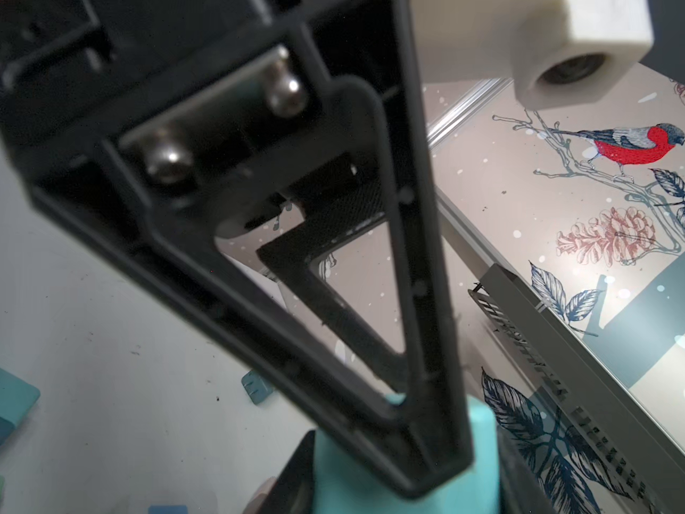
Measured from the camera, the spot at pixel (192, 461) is 40cm away.
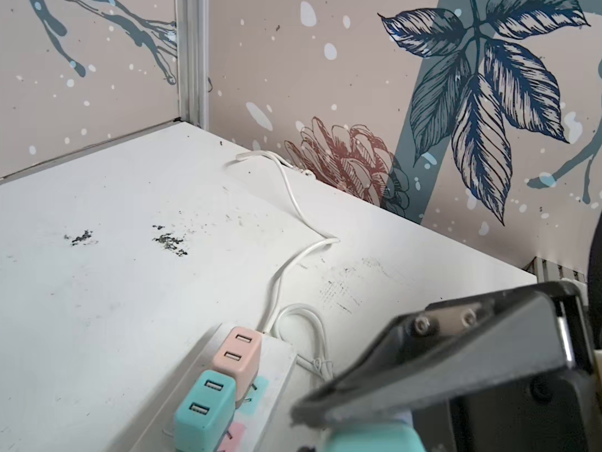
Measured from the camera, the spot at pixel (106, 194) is 56cm away.
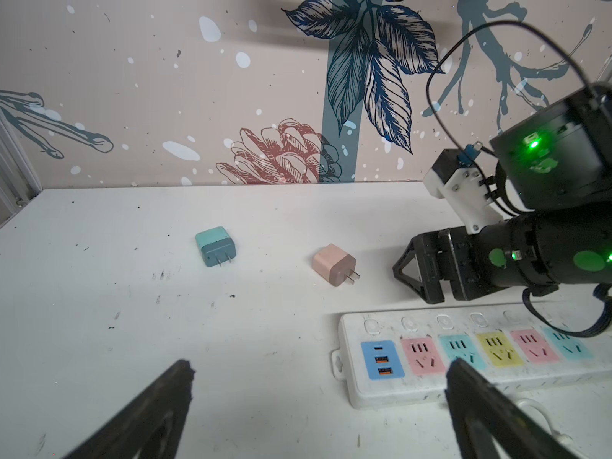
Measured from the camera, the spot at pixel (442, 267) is 26cm away.
